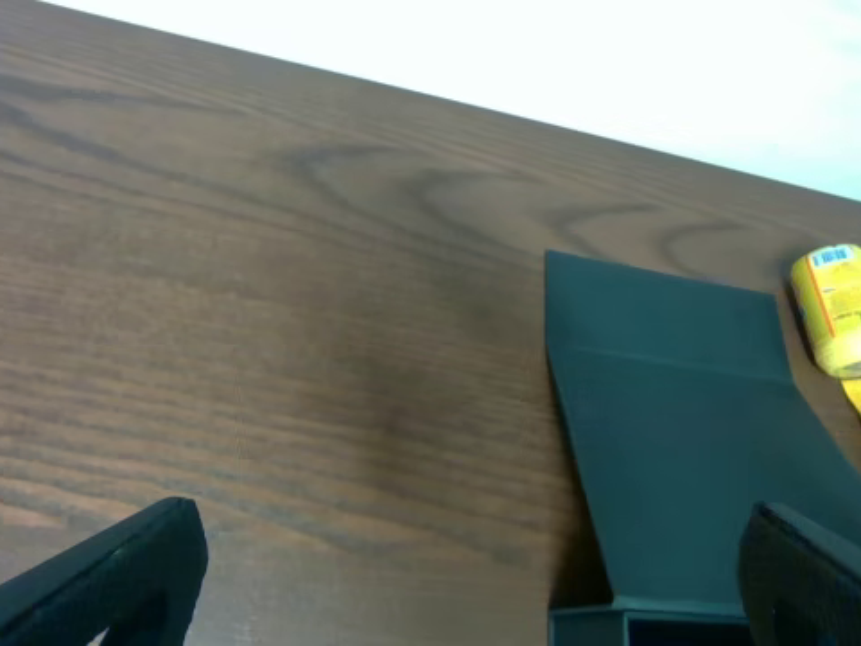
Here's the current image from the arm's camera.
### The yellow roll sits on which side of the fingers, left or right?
right

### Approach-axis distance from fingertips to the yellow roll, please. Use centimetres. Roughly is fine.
32 cm

